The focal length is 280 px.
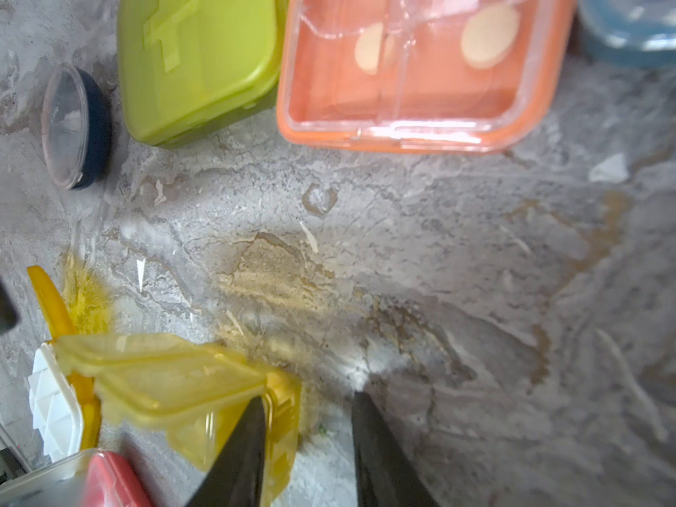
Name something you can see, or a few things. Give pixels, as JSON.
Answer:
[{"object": "orange clear-lidded plastic case", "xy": [407, 96]}]

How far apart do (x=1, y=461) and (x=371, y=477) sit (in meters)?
0.533

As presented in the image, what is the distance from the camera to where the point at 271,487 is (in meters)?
0.099

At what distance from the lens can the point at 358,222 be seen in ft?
0.320

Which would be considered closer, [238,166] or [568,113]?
[568,113]

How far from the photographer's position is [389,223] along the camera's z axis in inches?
3.65

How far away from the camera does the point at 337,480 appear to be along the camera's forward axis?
4.18 inches

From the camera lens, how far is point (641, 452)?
70mm

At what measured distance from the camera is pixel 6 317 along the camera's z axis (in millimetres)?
67

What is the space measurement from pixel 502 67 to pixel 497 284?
1.91 inches

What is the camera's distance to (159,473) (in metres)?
0.165

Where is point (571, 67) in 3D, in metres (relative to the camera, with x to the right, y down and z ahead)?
(0.054, -0.041, 0.071)

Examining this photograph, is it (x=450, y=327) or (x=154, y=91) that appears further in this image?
(x=154, y=91)

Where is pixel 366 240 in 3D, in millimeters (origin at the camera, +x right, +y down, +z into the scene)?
(9, -4, 97)

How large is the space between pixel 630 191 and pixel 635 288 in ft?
0.065

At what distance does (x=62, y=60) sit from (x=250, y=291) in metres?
0.263

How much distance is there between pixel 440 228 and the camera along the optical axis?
0.086m

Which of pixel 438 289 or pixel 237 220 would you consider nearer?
pixel 438 289
